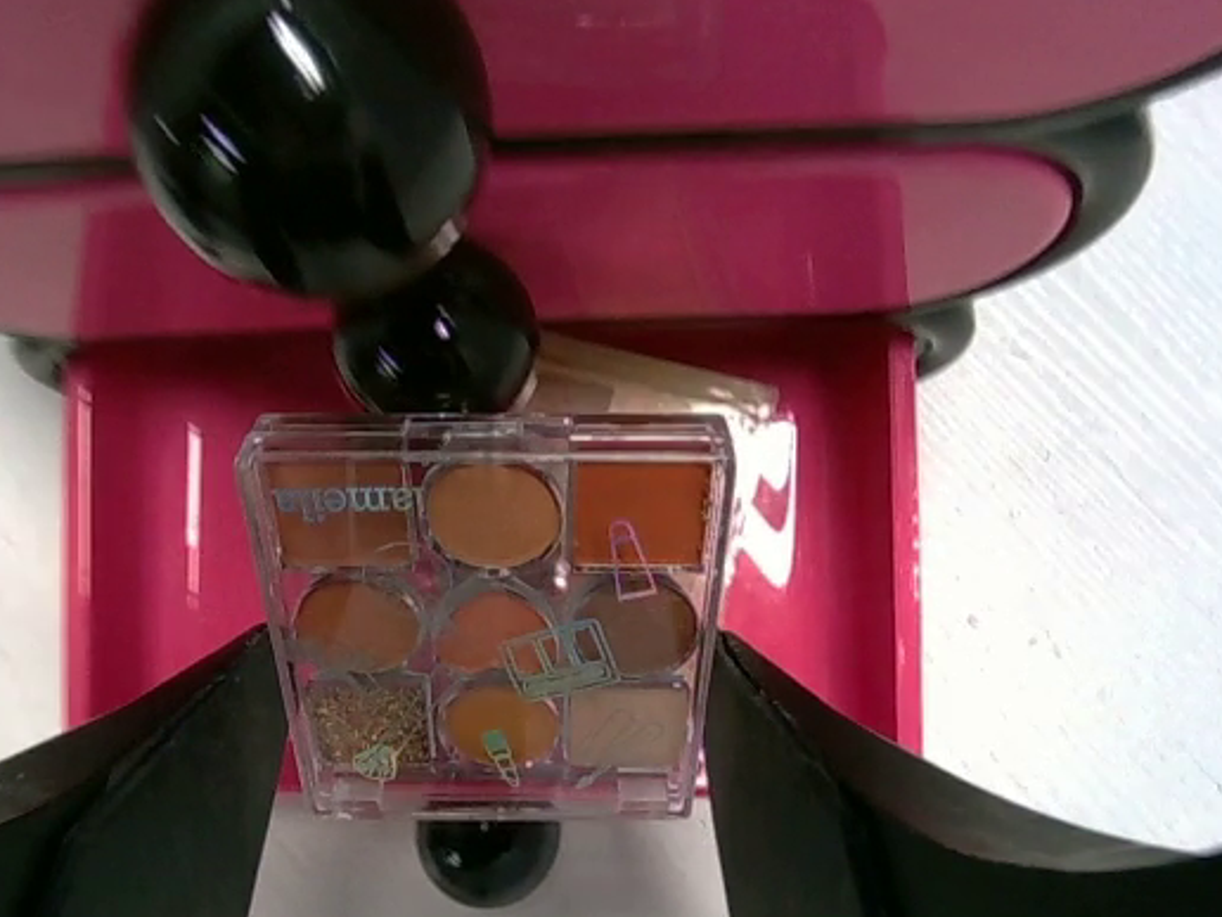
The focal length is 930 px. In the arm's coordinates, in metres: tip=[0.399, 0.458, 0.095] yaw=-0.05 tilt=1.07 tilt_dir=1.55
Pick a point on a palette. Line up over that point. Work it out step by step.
Palette: pixel (491, 588)
Going straight down, the gripper lands at: (496, 652)
Error right in the image ~ 0.002 m
Error up in the image ~ 0.006 m
Image right, in the arm's axes = (cos(yaw), sin(yaw)) = (cos(-0.05), sin(-0.05)) = (0.999, -0.050)
Image up, in the arm's axes = (-sin(yaw), cos(yaw)) = (0.050, 0.999)
Move = error right * image right + error up * image up = 0.002 * (0.999, -0.050) + 0.006 * (0.050, 0.999) = (0.002, 0.006) m
Target = tip + move = (0.399, 0.458) + (0.002, 0.006) = (0.401, 0.464) m
Distance to move = sqrt(0.002**2 + 0.006**2) = 0.006 m
Lined up before the move (within 0.02 m)? 0.006 < 0.02, so yes
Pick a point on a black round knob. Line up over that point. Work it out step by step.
Black round knob: pixel (306, 98)
Going straight down, the gripper lands at: (496, 652)
Error right in the image ~ -0.007 m
Error up in the image ~ 0.035 m
Image right, in the arm's axes = (cos(yaw), sin(yaw)) = (cos(-0.05), sin(-0.05)) = (0.999, -0.050)
Image up, in the arm's axes = (-sin(yaw), cos(yaw)) = (0.050, 0.999)
Move = error right * image right + error up * image up = -0.007 * (0.999, -0.050) + 0.035 * (0.050, 0.999) = (-0.005, 0.035) m
Target = tip + move = (0.399, 0.458) + (-0.005, 0.035) = (0.394, 0.493) m
Distance to move = sqrt((-0.005)**2 + 0.035**2) = 0.035 m
Lined up before the move (within 0.02 m)? 0.035 >= 0.02, so no
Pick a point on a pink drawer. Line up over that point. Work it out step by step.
Pink drawer: pixel (742, 233)
Going straight down, the gripper lands at: (496, 652)
Error right in the image ~ 0.036 m
Error up in the image ~ 0.056 m
Image right, in the arm's axes = (cos(yaw), sin(yaw)) = (cos(-0.05), sin(-0.05)) = (0.999, -0.050)
Image up, in the arm's axes = (-sin(yaw), cos(yaw)) = (0.050, 0.999)
Move = error right * image right + error up * image up = 0.036 * (0.999, -0.050) + 0.056 * (0.050, 0.999) = (0.039, 0.054) m
Target = tip + move = (0.399, 0.458) + (0.039, 0.054) = (0.438, 0.512) m
Distance to move = sqrt(0.039**2 + 0.054**2) = 0.067 m
Lined up before the move (within 0.02 m)? 0.067 >= 0.02, so no
